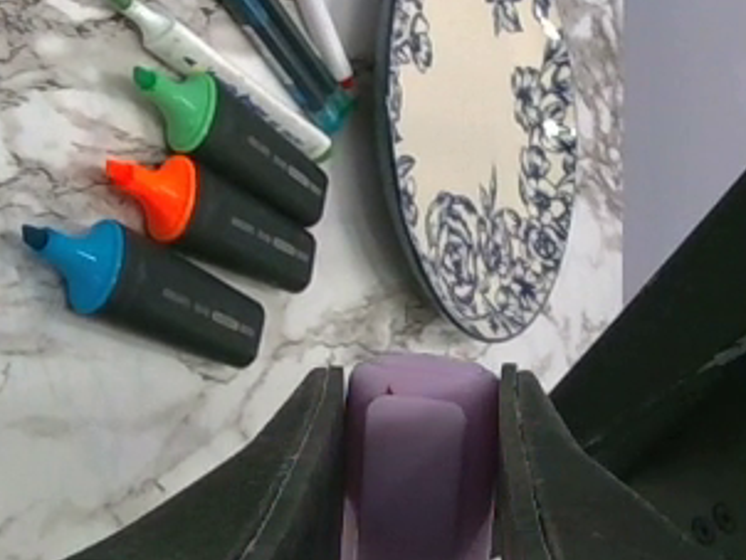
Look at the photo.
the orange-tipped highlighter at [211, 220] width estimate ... 2.5 cm
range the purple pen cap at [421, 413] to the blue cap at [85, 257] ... 15.2 cm
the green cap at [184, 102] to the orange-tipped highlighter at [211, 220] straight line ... 3.6 cm
